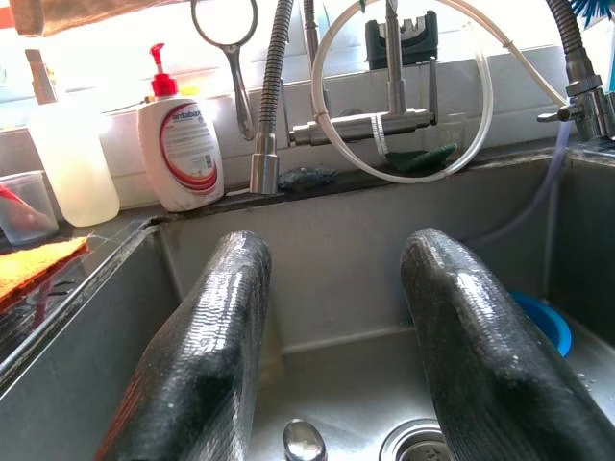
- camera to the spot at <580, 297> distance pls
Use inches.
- 19.1 in
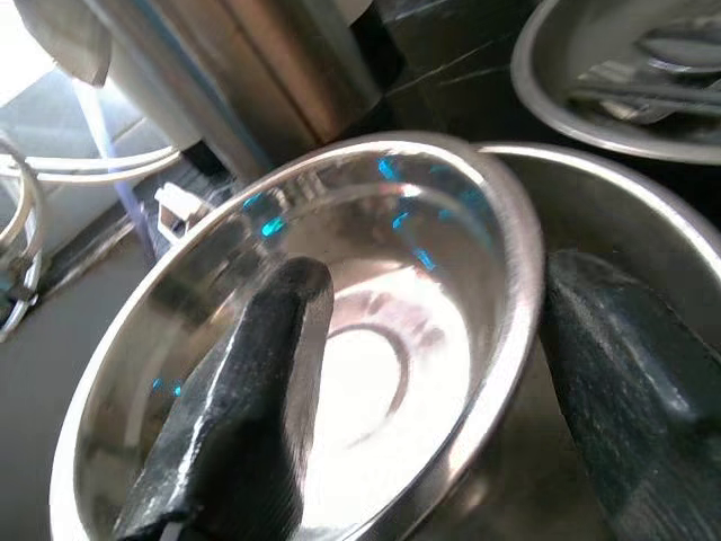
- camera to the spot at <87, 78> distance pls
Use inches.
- 11.2 in
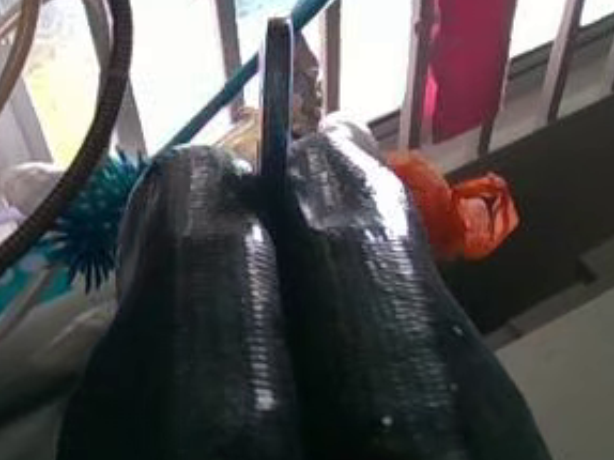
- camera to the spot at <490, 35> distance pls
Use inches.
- 35.5 in
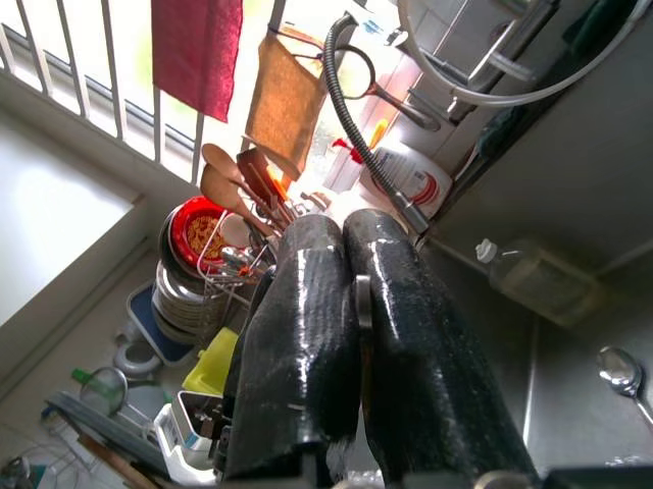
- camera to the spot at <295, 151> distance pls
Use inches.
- 28.8 in
